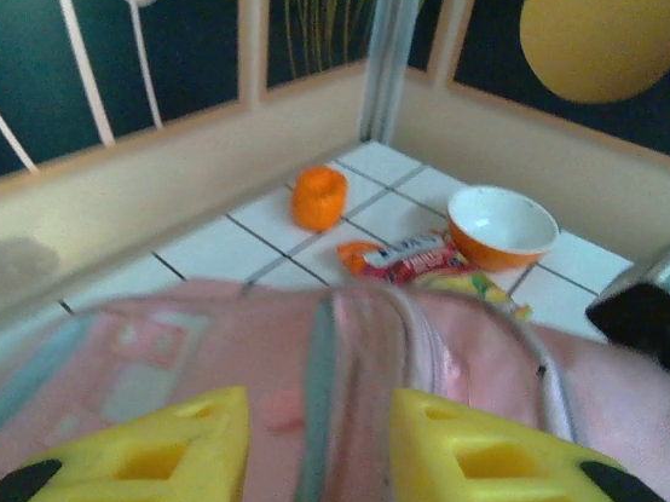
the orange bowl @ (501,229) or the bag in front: The bag.
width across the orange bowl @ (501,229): 11.7 cm.
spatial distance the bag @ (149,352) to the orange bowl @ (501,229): 39.9 cm.
